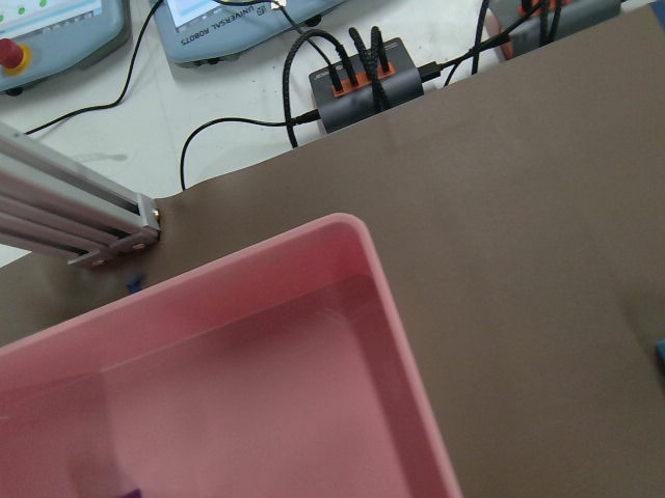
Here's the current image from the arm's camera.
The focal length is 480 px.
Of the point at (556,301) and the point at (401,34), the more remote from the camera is the point at (401,34).
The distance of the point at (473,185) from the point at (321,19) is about 27.1 centimeters.
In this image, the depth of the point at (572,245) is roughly 29.7 centimeters.
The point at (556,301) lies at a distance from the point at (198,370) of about 23.6 centimeters.
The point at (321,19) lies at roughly 48.2 centimeters from the camera.
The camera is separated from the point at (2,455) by 34.6 centimeters.
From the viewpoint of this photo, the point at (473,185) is 31.8 centimeters away.
